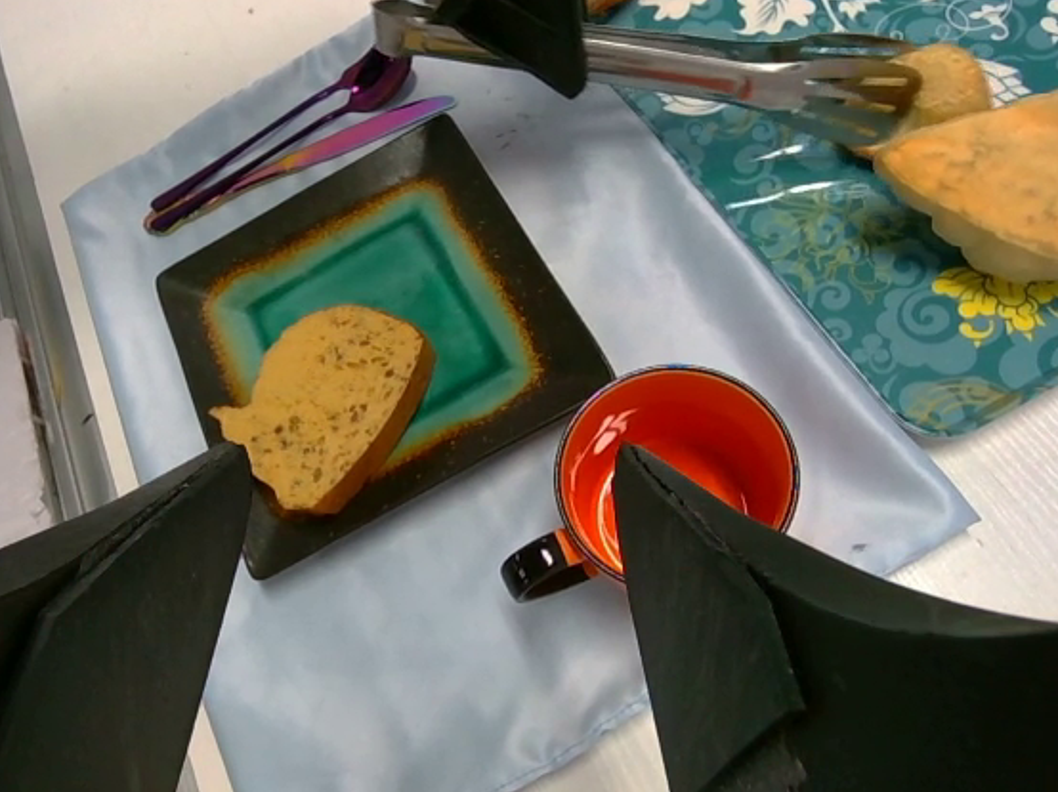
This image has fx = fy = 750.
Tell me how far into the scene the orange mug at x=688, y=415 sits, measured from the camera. around 31.3 centimeters
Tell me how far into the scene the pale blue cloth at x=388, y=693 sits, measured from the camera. around 35.6 centimeters
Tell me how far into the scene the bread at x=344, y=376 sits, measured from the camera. around 38.9 centimeters
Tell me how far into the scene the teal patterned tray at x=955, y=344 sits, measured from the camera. around 35.0 centimeters
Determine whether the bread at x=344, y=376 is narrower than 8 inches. yes
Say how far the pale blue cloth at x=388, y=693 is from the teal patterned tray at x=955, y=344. around 31.6 centimeters
